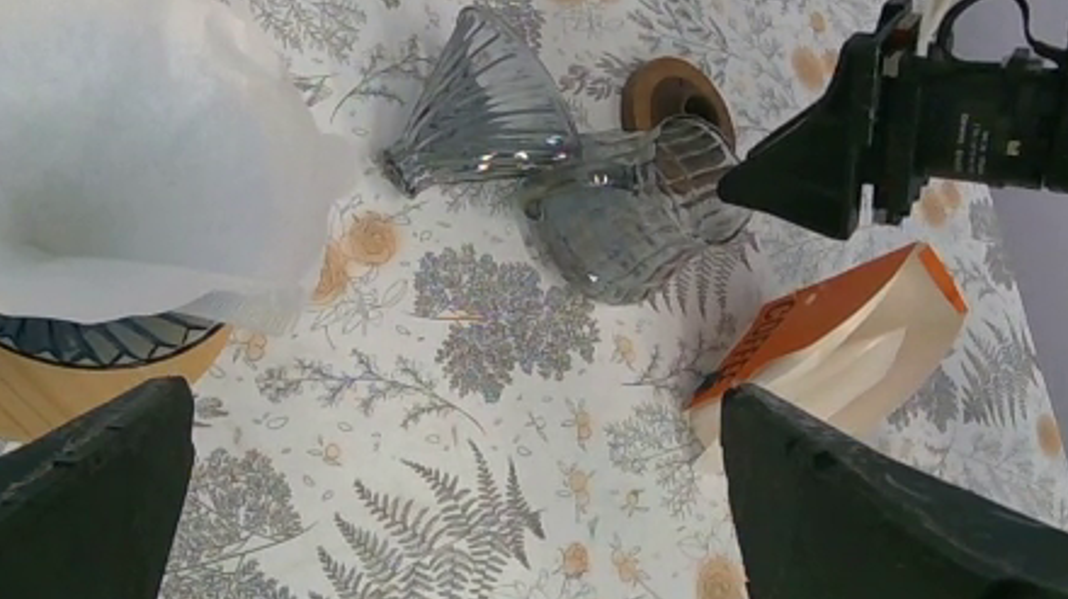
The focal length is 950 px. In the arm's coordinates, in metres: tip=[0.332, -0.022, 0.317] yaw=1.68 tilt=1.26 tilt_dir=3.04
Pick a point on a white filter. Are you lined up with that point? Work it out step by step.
White filter: pixel (83, 139)
Going straight down, the gripper lands at: (61, 522)
Error right in the picture ≈ -0.042 m, ignoring height (the point only appears right of the landing spot because of the viewpoint)
Error up in the picture ≈ 0.089 m
Picture right, in the arm's axes = (cos(yaw), sin(yaw)) = (cos(1.68), sin(1.68)) = (-0.109, 0.994)
Picture up, in the arm's axes = (-sin(yaw), cos(yaw)) = (-0.994, -0.109)
Move = error right × picture right + error up × picture up = -0.042 × (-0.109, 0.994) + 0.089 × (-0.994, -0.109) = (-0.084, -0.051) m
Goal = tip + move = (0.332, -0.022) + (-0.084, -0.051) = (0.248, -0.073) m
Length of the move = √((-0.084)² + (-0.051)²) = 0.098 m
Lined up (within 0.02 m)? 0.098 ≥ 0.02, so no
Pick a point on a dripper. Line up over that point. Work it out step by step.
Dripper: pixel (489, 107)
Going straight down, the gripper lands at: (61, 522)
Error right in the picture ≈ 0.166 m
Error up in the picture ≈ 0.213 m
Picture right, in the arm's axes = (cos(yaw), sin(yaw)) = (cos(1.68), sin(1.68)) = (-0.109, 0.994)
Picture up, in the arm's axes = (-sin(yaw), cos(yaw)) = (-0.994, -0.109)
Move = error right × picture right + error up × picture up = 0.166 × (-0.109, 0.994) + 0.213 × (-0.994, -0.109) = (-0.230, 0.142) m
Goal = tip + move = (0.332, -0.022) + (-0.230, 0.142) = (0.102, 0.120) m
Length of the move = √((-0.230)² + 0.142²) = 0.270 m
Lined up already (within 0.02 m)? 0.270 ≥ 0.02, so no
